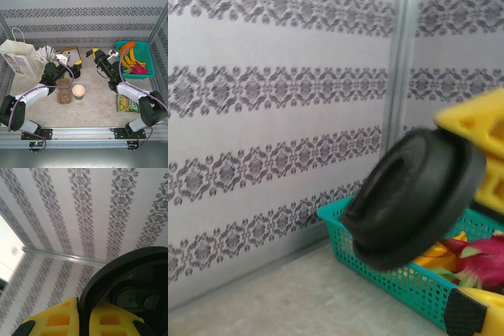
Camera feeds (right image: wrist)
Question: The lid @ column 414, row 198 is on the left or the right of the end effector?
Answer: Right, judging by the image.

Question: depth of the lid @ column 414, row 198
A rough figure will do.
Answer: About 5 in.

